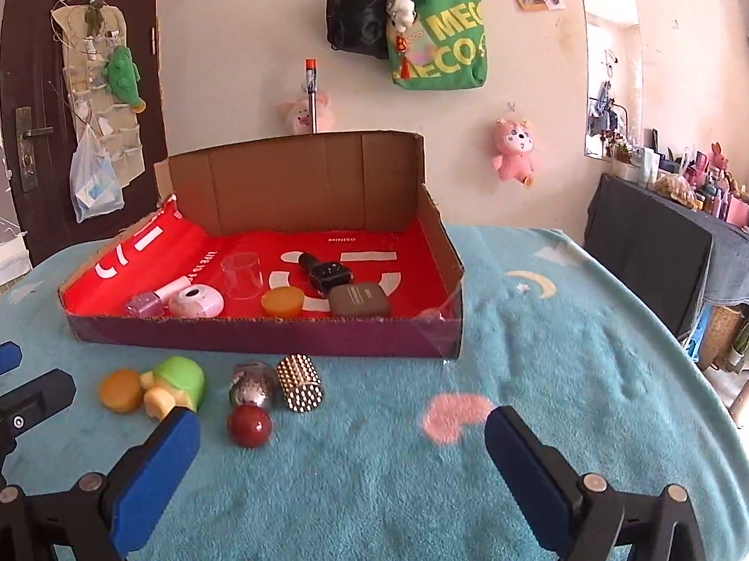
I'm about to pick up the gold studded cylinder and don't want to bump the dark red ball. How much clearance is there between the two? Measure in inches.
0.7 in.
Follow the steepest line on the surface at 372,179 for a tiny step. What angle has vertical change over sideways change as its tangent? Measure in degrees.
90 deg.
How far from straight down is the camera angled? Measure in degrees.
62 deg.
